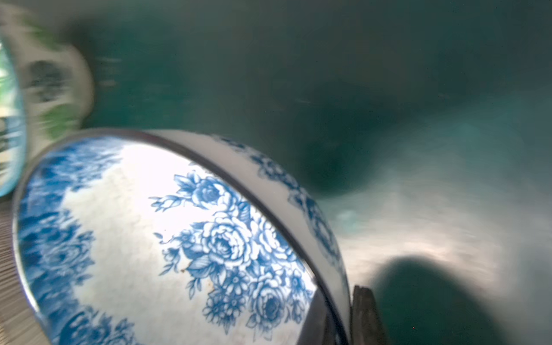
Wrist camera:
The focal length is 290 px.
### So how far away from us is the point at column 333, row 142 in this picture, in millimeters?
I'd estimate 154 millimeters.

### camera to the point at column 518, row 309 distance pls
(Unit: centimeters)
Roughly 13.2 centimeters from the viewpoint.

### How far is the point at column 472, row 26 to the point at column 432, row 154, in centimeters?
Estimated: 5.7 centimeters.

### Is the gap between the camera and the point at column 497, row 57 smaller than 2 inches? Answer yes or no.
No

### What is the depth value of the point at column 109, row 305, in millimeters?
About 137 millimeters.

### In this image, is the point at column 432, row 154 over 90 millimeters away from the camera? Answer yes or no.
Yes

